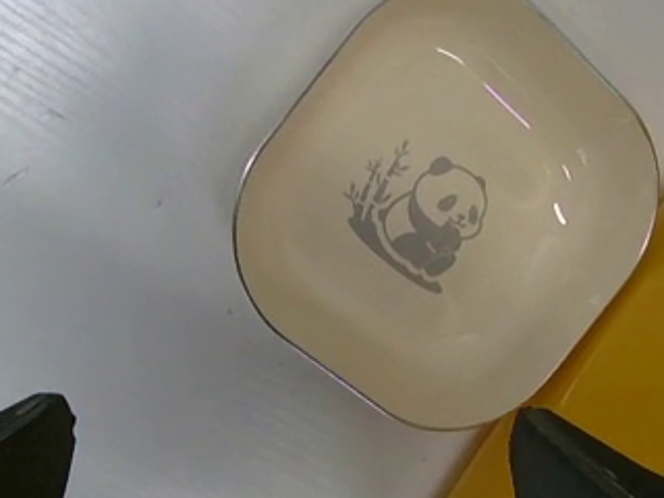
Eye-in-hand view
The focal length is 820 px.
Operator: Going 20 cm along the direction the fingers point: short of the cream plate seen at <447, 210> still? (Y/N)
Robot: N.
Operator: What lateral correction lines the TCP up with the cream plate seen at <447, 210>? Use cm. Number only. Count right as positive.
Robot: 5.5
